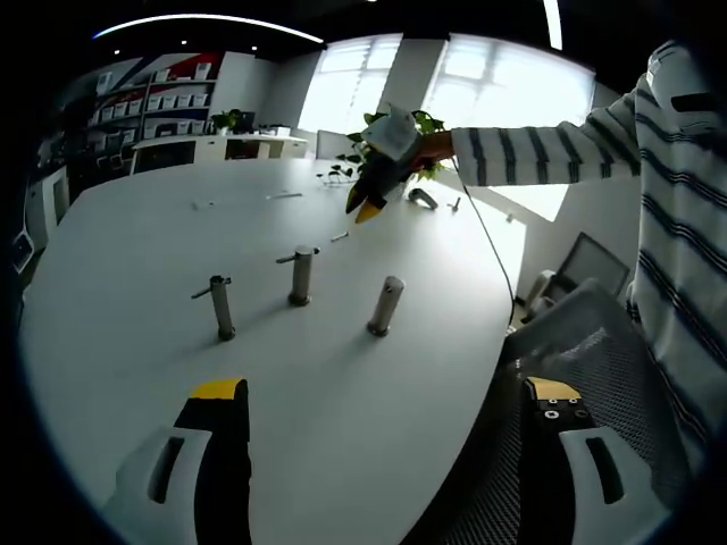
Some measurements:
Q1. Where in the image can you see a long desk?
A1. x=217, y=147

Q2. Can you tell how far the potted plant located at x=230, y=119 is from the camera in m? Digits only.
A2. 2.081

